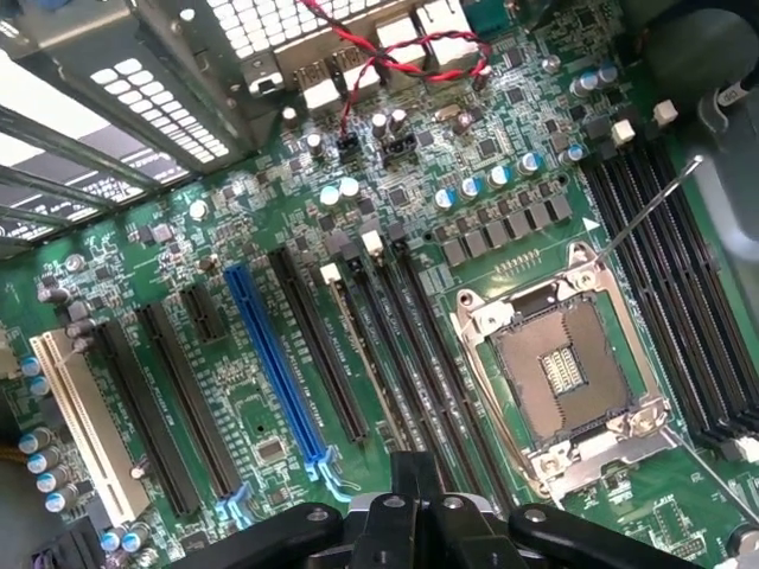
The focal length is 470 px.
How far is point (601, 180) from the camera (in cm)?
20.8
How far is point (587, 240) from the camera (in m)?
0.214
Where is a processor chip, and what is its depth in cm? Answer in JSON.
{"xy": [562, 372], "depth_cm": 21.4}
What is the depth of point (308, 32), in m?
0.170
